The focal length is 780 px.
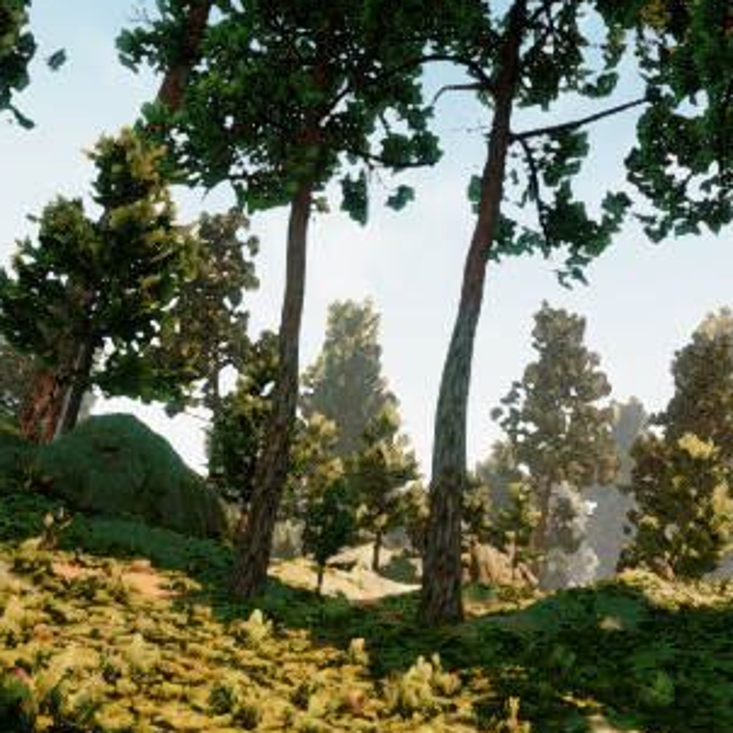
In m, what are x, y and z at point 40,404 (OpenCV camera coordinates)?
(-13.02, 1.53, 34.30)

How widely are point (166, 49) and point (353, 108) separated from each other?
16.6ft

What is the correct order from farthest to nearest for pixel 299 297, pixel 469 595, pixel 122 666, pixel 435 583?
pixel 469 595 > pixel 299 297 > pixel 435 583 > pixel 122 666

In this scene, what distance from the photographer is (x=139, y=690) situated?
826cm

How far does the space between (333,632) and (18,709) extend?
24.8ft

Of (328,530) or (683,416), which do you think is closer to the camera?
(328,530)

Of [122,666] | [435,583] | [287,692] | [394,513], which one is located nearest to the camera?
[122,666]

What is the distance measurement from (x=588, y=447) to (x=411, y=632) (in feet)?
197

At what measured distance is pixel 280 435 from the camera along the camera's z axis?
1789 centimetres

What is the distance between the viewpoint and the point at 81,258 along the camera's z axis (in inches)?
1107

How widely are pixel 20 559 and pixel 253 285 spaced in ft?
182

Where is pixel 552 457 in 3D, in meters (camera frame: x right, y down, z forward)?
(17.92, 8.63, 71.78)

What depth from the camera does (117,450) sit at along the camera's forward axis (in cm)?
2457

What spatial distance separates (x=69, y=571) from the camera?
605 inches

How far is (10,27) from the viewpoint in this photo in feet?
96.8

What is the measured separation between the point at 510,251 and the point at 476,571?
33247 mm

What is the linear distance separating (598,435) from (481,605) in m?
56.9

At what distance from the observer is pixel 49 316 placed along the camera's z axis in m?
29.1

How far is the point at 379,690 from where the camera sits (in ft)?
31.7

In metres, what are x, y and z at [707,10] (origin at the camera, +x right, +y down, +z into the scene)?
(7.58, -7.87, 16.14)

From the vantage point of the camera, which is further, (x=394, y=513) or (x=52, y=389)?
(x=394, y=513)

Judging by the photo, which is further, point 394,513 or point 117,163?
point 394,513

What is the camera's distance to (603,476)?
7017 cm
